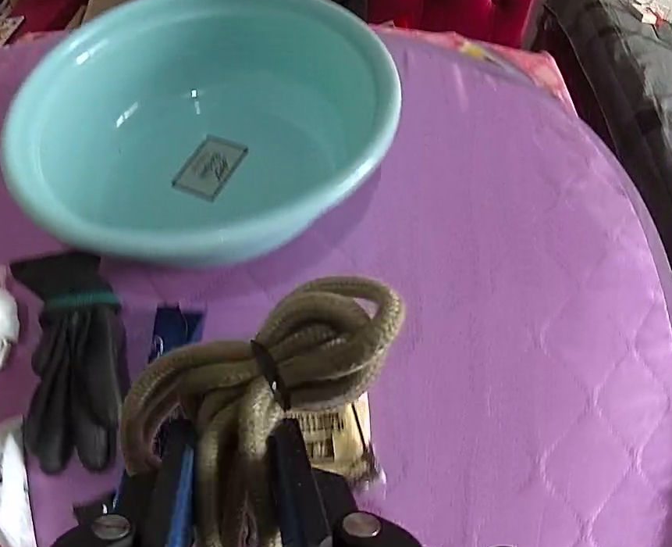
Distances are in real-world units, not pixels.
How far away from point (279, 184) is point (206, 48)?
146 mm

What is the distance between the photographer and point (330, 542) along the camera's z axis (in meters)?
0.07

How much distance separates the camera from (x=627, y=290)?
0.33 metres

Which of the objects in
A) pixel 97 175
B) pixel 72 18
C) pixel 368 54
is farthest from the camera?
pixel 72 18

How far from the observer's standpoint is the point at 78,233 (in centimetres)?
22.5

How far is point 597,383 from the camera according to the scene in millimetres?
297

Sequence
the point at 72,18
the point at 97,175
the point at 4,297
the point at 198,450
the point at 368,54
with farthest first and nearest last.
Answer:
the point at 72,18, the point at 97,175, the point at 368,54, the point at 4,297, the point at 198,450

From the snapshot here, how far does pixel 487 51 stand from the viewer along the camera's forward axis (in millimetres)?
516

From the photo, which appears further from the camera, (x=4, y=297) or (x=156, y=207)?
(x=156, y=207)

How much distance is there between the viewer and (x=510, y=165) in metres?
0.39

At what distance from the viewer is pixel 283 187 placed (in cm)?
36.5

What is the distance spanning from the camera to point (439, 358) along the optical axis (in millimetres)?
304

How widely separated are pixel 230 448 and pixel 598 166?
0.42 metres

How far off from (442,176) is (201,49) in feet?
0.76

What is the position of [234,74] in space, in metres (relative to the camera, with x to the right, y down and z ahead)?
(-0.083, -0.178, 0.394)

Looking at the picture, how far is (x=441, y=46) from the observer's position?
47.4cm

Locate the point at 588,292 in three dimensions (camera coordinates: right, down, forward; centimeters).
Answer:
(19.5, 1.1, 33.1)

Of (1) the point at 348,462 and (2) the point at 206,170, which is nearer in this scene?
(1) the point at 348,462

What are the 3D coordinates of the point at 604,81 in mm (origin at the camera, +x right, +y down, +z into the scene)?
(662, -456, 954)

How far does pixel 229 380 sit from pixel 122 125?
0.34m

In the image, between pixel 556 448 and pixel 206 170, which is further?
pixel 206 170

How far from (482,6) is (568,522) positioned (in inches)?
44.66

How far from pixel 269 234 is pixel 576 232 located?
10.24 inches
